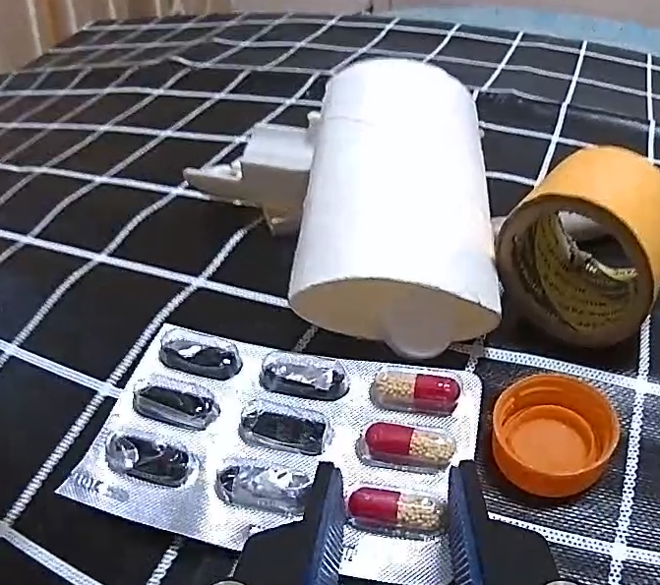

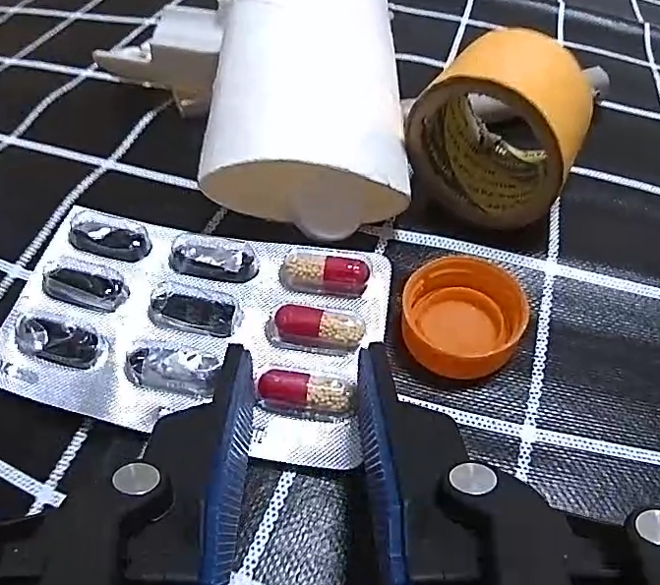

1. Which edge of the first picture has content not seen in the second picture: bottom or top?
top
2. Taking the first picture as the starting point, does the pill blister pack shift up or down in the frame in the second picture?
up
